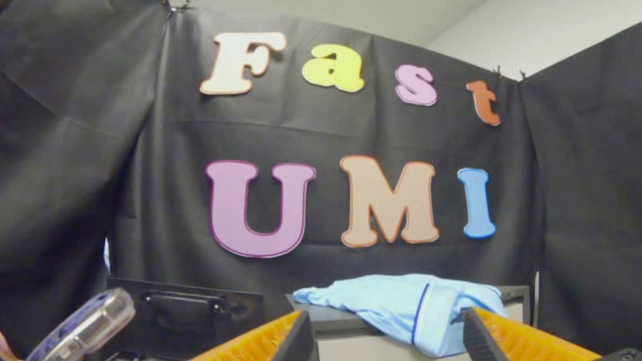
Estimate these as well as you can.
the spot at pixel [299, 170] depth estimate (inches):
34.6
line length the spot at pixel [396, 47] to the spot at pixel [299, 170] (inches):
31.6
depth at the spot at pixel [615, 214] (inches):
29.8
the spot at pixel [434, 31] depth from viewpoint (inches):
99.2
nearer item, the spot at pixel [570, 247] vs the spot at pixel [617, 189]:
spot at pixel [617, 189]
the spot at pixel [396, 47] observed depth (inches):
47.7
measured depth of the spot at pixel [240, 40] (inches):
38.7
